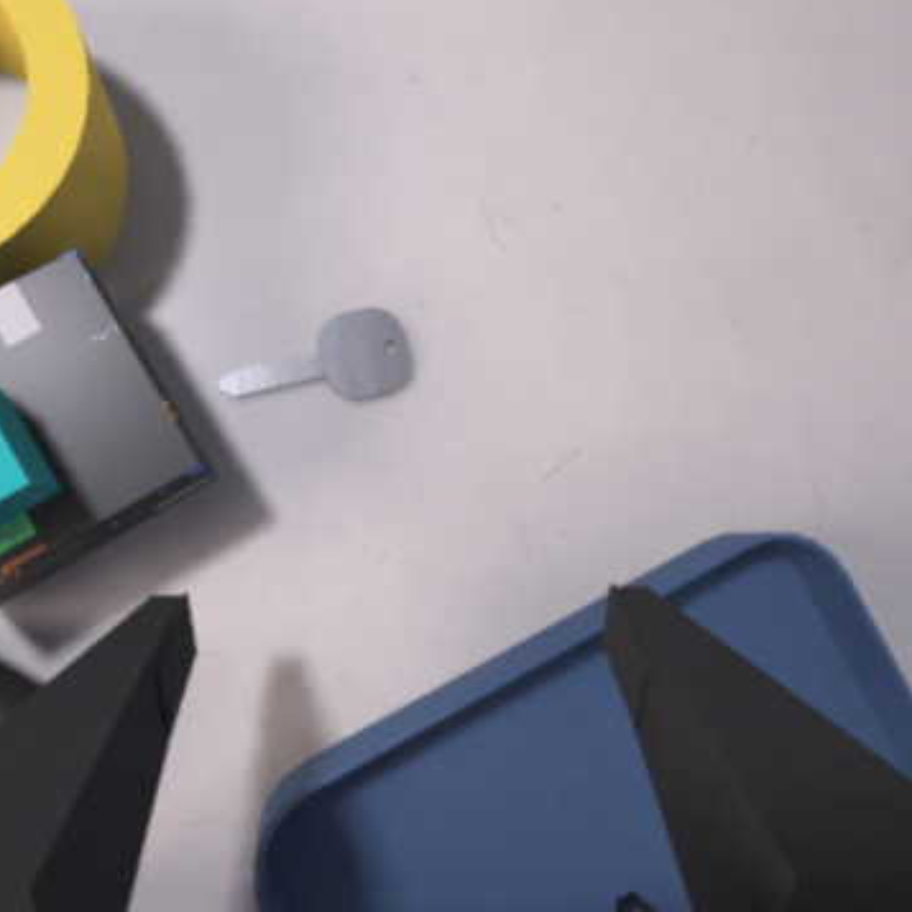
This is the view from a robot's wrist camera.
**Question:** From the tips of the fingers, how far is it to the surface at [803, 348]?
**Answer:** roughly 177 mm

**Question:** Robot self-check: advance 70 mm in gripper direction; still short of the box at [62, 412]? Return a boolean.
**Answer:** false

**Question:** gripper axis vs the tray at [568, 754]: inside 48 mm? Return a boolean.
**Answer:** false

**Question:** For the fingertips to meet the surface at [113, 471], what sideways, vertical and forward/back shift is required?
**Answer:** Estimate: 68 mm to the left, 23 mm up and 27 mm forward.

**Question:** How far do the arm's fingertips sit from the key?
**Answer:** That's about 91 mm.

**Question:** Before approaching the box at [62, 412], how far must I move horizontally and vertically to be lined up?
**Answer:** 81 mm to the left and 35 mm up, then it's aligned.

